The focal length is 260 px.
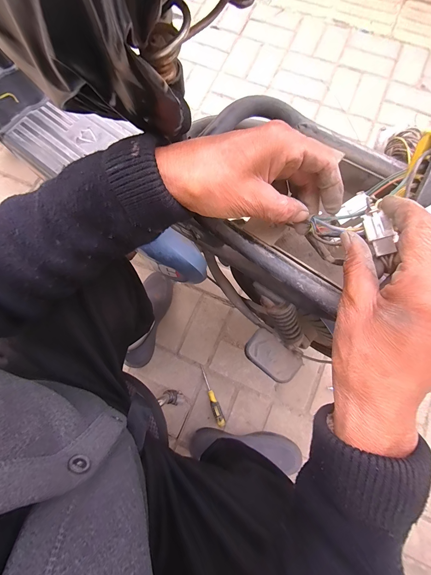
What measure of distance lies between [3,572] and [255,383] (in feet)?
2.144

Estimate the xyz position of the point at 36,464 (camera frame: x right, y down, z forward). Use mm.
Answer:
(-118, 117, 171)

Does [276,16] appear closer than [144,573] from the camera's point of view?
No

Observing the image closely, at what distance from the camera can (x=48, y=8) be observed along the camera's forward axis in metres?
0.118

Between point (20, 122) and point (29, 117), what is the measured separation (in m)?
0.025

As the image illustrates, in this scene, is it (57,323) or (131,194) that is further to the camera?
(57,323)

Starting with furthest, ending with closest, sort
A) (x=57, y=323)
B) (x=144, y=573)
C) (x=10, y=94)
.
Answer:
(x=10, y=94) → (x=57, y=323) → (x=144, y=573)

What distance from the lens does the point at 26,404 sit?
212 mm

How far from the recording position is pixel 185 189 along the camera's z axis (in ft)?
0.573

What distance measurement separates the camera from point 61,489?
6.91 inches

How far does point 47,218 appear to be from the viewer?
0.638 feet

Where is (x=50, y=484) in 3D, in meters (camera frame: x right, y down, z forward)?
(-0.107, 0.128, 0.169)

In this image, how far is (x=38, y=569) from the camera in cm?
14.9

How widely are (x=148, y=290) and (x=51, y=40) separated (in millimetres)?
665

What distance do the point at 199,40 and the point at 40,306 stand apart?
132.3cm

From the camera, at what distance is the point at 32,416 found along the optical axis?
208 millimetres

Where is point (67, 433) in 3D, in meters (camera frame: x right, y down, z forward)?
(-0.126, 0.124, 0.221)

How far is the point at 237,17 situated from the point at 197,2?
0.192m

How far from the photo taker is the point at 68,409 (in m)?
0.238

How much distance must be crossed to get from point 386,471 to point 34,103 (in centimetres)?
85.8

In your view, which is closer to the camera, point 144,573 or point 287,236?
point 144,573

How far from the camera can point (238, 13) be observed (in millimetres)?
1068

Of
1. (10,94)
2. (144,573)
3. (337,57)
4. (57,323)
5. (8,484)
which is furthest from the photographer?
(337,57)
